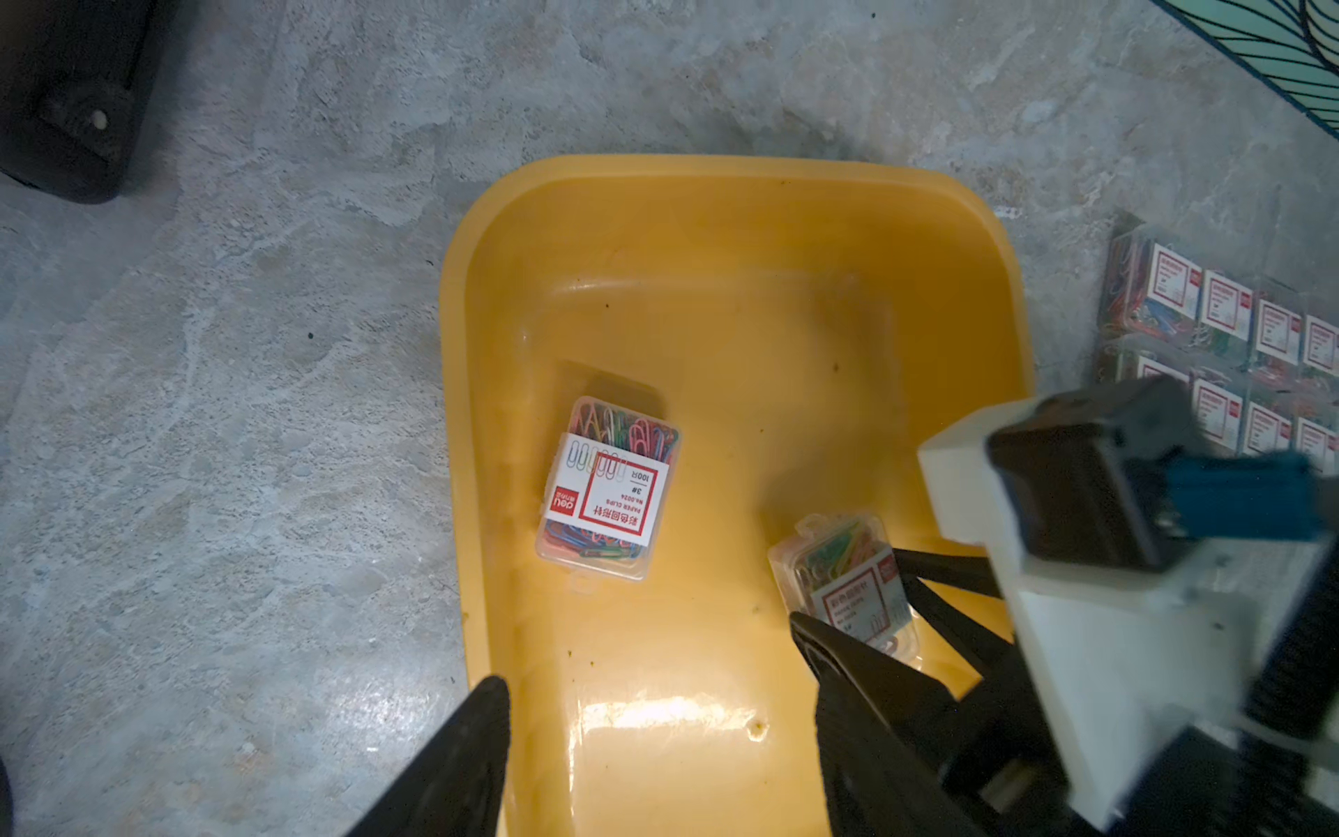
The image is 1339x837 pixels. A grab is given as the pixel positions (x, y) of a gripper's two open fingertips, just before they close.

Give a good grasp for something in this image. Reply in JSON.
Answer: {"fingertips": [[591, 588], [632, 391]]}

